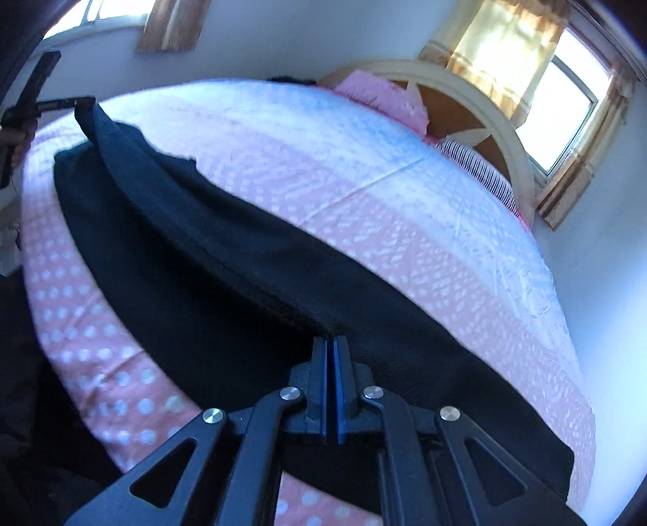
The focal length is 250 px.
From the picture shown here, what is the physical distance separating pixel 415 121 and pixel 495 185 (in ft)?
1.92

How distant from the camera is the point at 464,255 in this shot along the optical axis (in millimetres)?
401

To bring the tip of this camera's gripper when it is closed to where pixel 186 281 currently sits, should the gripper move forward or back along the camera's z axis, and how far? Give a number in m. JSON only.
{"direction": "forward", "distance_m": 0.031}

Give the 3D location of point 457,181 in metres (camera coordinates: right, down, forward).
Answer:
(0.504, -0.370, 0.807)

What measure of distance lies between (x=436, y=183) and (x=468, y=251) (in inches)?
12.05

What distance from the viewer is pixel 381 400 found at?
0.241 ft

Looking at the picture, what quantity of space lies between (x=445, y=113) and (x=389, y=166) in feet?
4.24

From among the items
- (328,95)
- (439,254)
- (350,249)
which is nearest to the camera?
(350,249)

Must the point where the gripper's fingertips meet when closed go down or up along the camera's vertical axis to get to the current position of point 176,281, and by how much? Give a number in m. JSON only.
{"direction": "up", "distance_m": 0.034}

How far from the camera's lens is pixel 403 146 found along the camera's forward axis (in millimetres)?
784

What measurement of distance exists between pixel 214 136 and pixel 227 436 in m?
0.44

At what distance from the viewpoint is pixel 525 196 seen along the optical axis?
4.132ft

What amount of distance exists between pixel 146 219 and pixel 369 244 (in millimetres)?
245

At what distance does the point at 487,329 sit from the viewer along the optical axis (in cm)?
28.6

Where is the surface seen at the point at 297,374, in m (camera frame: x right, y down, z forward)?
(-0.011, 0.038, 0.092)

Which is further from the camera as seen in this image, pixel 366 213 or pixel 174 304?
pixel 366 213

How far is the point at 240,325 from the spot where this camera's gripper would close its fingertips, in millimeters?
63

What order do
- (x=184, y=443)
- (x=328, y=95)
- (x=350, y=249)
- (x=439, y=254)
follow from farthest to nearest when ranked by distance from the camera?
(x=328, y=95), (x=439, y=254), (x=350, y=249), (x=184, y=443)

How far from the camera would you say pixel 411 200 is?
454 millimetres

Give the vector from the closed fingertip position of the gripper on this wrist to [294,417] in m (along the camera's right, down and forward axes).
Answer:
(-0.011, 0.007, -0.060)

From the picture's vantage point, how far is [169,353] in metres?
0.13

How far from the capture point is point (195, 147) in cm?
31.0

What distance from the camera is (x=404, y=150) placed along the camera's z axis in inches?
29.40

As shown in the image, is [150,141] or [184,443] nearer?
[184,443]

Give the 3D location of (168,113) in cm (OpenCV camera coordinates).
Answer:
(-33.8, -34.9, 36.3)

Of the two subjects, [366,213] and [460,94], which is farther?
[460,94]

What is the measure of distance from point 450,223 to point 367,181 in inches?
7.86
